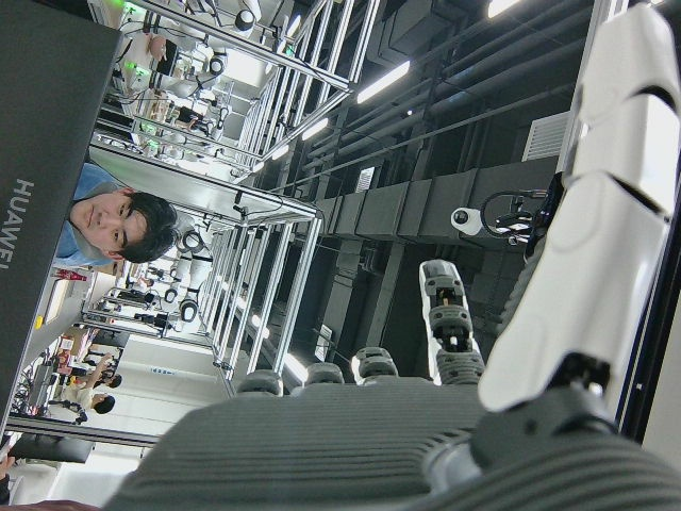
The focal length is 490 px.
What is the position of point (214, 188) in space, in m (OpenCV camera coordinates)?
(-0.594, -0.325, 2.298)

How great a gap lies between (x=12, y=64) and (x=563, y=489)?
0.690 m

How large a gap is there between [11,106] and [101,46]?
12.6 cm

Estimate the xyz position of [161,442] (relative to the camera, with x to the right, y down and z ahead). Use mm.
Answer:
(-62, 63, 170)

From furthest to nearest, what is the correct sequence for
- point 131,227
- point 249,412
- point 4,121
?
point 131,227
point 4,121
point 249,412

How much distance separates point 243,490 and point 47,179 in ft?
1.832

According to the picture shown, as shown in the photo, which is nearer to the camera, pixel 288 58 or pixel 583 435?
pixel 583 435

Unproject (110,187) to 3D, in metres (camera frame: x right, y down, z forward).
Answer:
(-0.567, -0.173, 1.206)

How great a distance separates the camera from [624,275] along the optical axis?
161 millimetres

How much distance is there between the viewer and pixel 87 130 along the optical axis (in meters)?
0.594

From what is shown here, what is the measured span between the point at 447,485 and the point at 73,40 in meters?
0.653

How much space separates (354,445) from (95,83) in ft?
1.934

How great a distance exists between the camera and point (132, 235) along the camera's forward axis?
1.181 m

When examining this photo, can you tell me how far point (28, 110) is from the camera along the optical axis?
576 mm

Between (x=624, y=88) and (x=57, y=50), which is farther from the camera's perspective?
(x=57, y=50)

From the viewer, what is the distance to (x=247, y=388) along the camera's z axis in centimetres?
27.3

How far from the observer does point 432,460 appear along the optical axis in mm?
163

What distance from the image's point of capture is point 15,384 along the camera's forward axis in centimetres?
57.2

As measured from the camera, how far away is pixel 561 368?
158 mm

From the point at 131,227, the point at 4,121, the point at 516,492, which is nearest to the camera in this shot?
the point at 516,492

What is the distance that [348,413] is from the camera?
18.7 centimetres

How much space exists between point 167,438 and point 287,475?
46 mm
